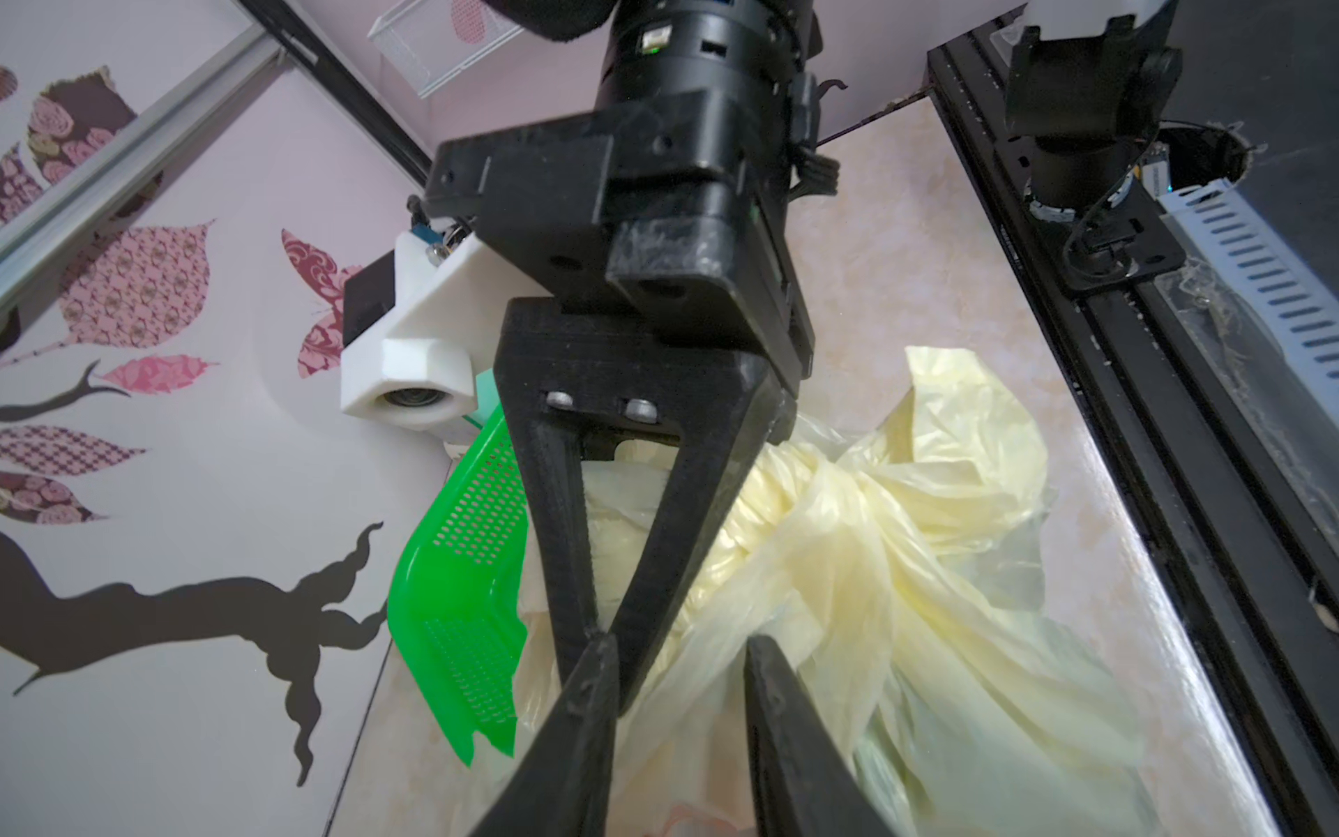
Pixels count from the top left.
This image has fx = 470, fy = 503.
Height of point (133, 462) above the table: 27.3 cm
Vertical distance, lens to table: 37.5 cm
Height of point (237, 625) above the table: 13.5 cm
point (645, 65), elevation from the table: 33.9 cm
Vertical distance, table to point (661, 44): 34.0 cm
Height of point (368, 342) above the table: 32.7 cm
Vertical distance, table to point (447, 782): 0.0 cm
